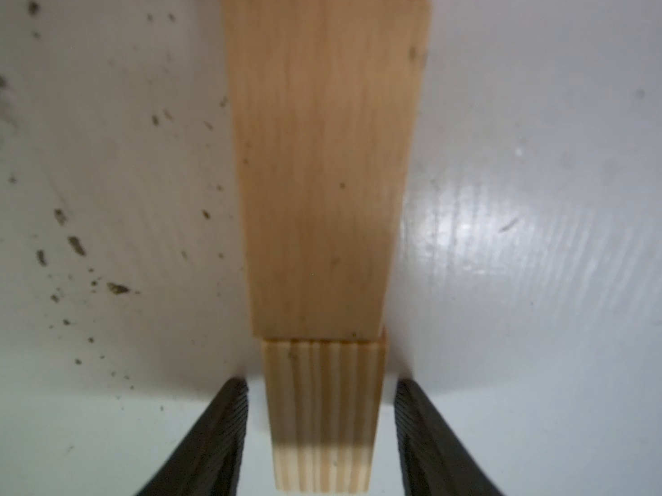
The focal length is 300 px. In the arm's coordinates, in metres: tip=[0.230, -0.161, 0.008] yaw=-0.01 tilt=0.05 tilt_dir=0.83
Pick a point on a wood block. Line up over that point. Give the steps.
Wood block: at (325, 52)
Where the gripper would land: (322, 394)
Error right in the picture ~ 0.000 m
Error up in the picture ~ 0.088 m
Picture right, in the arm's axes = (cos(yaw), sin(yaw)) = (cos(-0.01), sin(-0.01)) = (1.000, -0.010)
Picture up, in the arm's axes = (-sin(yaw), cos(yaw)) = (0.010, 1.000)
Move = error right * picture right + error up * picture up = 0.000 * (1.000, -0.010) + 0.088 * (0.010, 1.000) = (0.001, 0.088) m
New position = tip + move = (0.230, -0.161) + (0.001, 0.088) = (0.231, -0.073) m
Length of the move = sqrt(0.001**2 + 0.088**2) = 0.088 m
Lined up already (within 0.02 m)? 0.088 >= 0.02, so no
